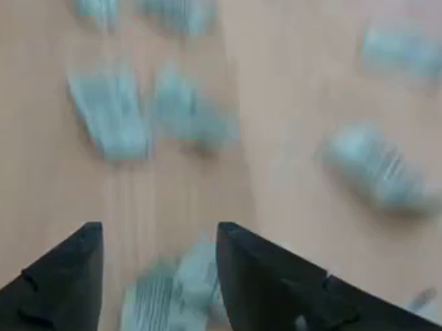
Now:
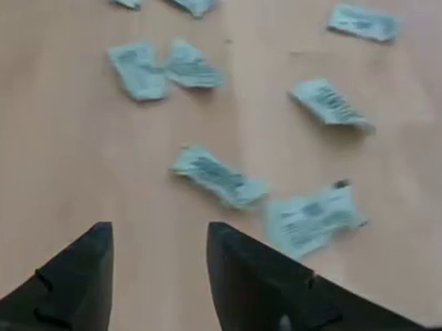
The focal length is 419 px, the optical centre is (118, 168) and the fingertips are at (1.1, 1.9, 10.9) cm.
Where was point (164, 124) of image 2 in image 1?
[145, 190]
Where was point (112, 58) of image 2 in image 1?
[74, 93]
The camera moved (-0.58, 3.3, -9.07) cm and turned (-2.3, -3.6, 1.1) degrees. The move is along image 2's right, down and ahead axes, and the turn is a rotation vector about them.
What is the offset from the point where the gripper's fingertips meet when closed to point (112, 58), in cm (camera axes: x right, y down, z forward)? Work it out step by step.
In image 1: (74, 93)
Lens distortion: small
Corrected for the turn = (74, 93) rotated by (2.3, 3.6, -1.1) degrees = (99, 77)
Shift in y = 77 − 58 = 19 px
Pixels from centre = 77 − 168 = -91 px
Depth = (focal length × move down − pixels from centre × move ahead) ÷ shift = (419 × 3.3 − (-91) × (-9.07)) ÷ 19 = (1382.7 − 825.37) ÷ 19 = 557.33 ÷ 19 = 29.3 cm
Right of the camera = (x − centre x) × depth ÷ focal length = (112 − 118) × 29.3 ÷ 419 = -0.4 cm
Down from the camera = (y − centre y) × depth ÷ focal length = (58 − 168) × 29.3 ÷ 419 = -7.7 cm
From the fingertips = (right, down, depth) − fingertips = (-0.4, -7.7, 29.3) − (1.1, 1.9, 10.9) = (-1.5, -9.6, 18.4) cm
Between the fingers? no
